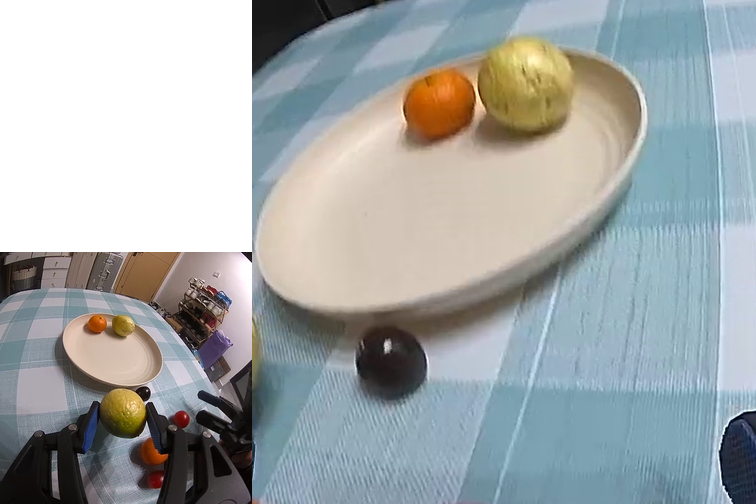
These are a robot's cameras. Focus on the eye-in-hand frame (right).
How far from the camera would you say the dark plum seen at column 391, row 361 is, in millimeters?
189 mm.
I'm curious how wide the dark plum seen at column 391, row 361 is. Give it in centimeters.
2.5 cm.
